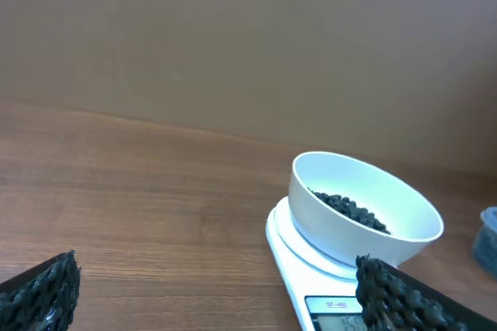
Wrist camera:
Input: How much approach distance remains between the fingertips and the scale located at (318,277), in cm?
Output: About 15.7 cm.
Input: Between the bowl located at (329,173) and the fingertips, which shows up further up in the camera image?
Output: The bowl located at (329,173).
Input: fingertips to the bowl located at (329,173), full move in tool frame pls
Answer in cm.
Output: Right: 14.4 cm / down: 11.7 cm / forward: 29.4 cm.
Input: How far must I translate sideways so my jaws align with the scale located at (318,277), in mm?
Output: Right: 99 mm.
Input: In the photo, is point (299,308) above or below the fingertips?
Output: Below.
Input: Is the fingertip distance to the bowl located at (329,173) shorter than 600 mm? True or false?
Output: True.
